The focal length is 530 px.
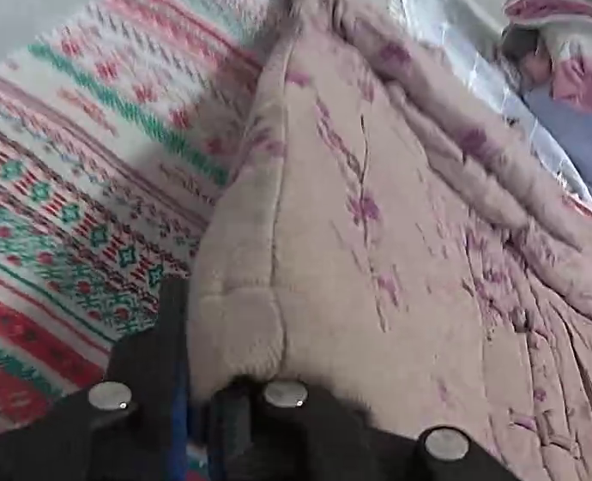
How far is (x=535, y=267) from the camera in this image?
1.616ft

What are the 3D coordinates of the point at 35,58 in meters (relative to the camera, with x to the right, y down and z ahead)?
(-0.149, -0.104, 0.263)

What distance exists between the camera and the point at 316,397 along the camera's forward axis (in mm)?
87

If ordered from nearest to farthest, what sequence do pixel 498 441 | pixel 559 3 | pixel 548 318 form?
pixel 498 441
pixel 548 318
pixel 559 3

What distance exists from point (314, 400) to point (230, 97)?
1.030 ft

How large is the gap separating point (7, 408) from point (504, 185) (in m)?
0.47

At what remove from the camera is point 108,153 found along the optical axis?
10.46 inches

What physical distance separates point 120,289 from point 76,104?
4.38 inches

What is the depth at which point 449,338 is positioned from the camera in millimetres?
329

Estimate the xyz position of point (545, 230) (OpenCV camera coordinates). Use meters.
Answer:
(0.271, -0.003, 0.524)

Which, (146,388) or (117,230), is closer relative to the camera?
(146,388)

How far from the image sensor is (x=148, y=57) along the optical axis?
33.3 cm

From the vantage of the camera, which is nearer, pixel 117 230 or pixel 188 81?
pixel 117 230

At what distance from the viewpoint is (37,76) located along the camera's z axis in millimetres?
256

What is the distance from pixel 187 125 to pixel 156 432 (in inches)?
10.58

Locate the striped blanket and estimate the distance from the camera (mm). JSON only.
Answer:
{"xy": [8, 237], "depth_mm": 203}

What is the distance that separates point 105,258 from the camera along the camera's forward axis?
23.4 cm

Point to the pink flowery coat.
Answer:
(428,237)

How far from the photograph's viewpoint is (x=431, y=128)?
0.46 metres
